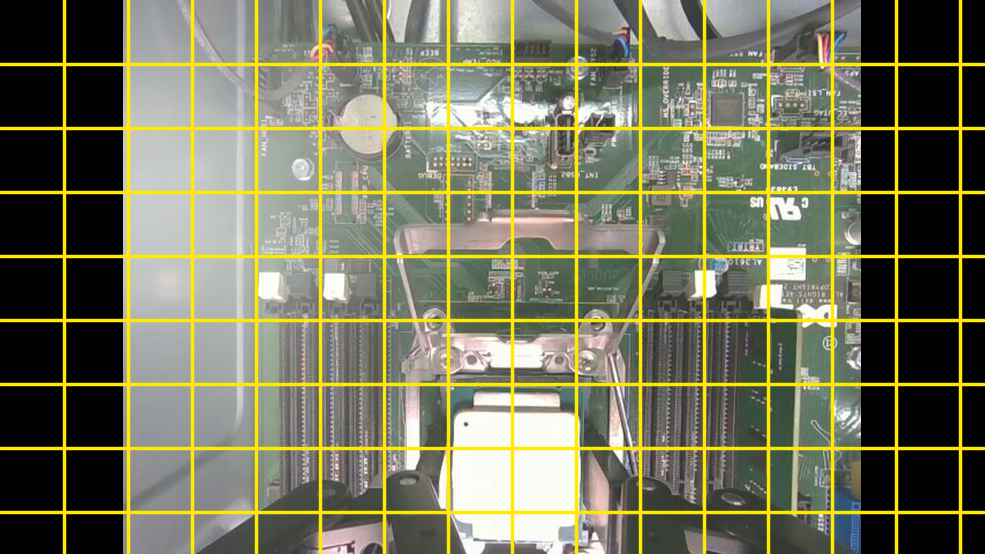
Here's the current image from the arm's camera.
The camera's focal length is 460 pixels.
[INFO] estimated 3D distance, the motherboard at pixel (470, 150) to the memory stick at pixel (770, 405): 0.13 metres
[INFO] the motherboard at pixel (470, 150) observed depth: 0.16 metres
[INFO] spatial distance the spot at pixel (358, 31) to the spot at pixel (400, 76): 0.03 metres
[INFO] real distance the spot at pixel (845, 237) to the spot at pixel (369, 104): 0.17 metres
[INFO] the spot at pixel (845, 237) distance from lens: 0.16 metres
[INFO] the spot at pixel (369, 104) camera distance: 0.15 metres
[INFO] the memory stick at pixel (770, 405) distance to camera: 0.14 metres
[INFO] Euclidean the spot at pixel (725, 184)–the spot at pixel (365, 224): 0.13 metres
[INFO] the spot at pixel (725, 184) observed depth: 0.16 metres
